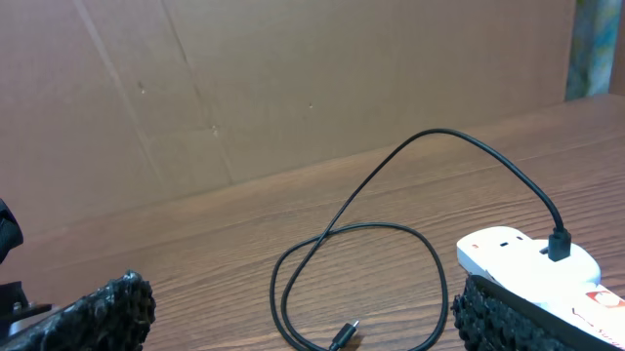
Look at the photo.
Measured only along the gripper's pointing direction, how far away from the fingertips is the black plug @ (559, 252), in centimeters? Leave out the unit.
11.5
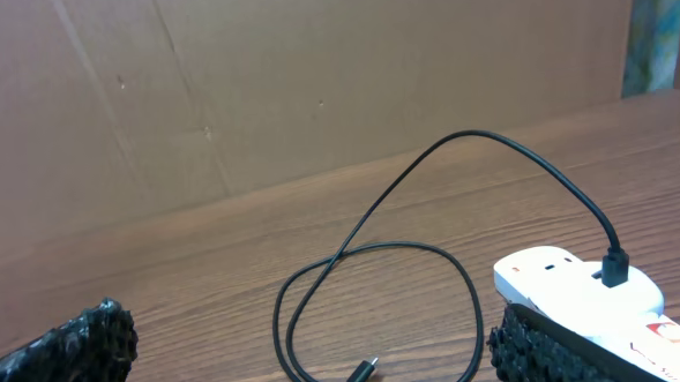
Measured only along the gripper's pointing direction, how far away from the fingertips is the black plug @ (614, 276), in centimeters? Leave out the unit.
11.5
